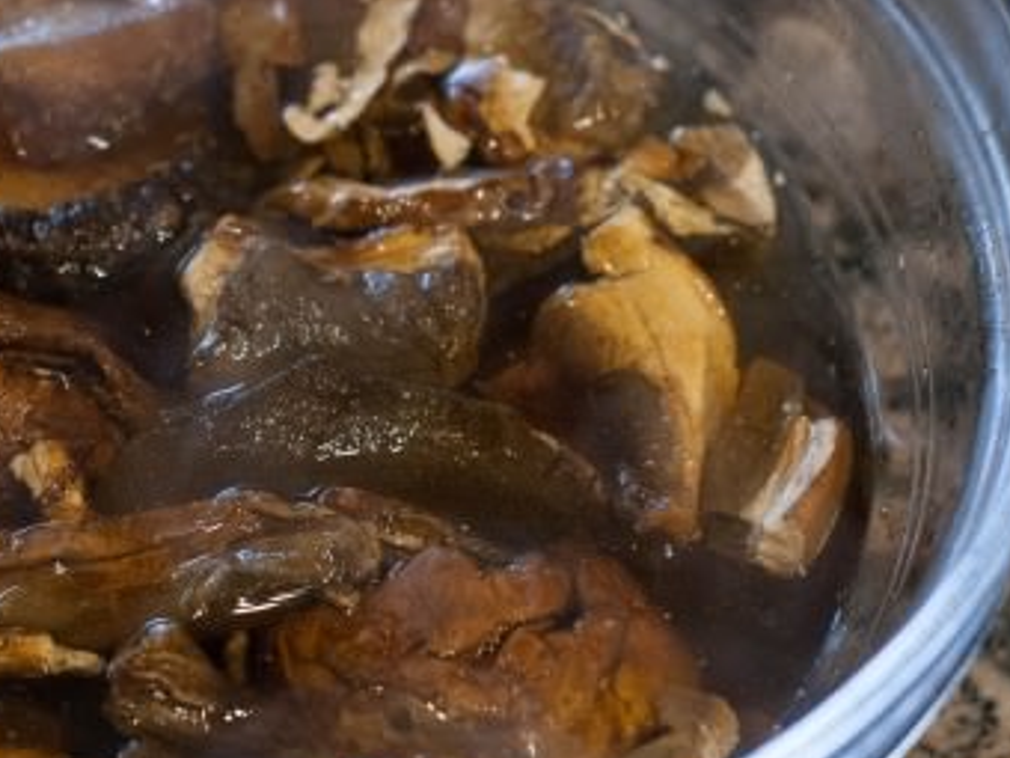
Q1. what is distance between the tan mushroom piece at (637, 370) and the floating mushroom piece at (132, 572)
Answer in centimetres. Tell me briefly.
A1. Looks like 5.9 centimeters.

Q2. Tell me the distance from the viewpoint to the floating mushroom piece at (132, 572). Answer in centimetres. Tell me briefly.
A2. The depth is 33.4 centimeters.

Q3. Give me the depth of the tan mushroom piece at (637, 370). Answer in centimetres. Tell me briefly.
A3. Depth: 35.3 centimeters.

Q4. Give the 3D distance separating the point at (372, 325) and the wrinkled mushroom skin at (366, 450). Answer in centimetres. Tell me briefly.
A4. 1.5 centimeters

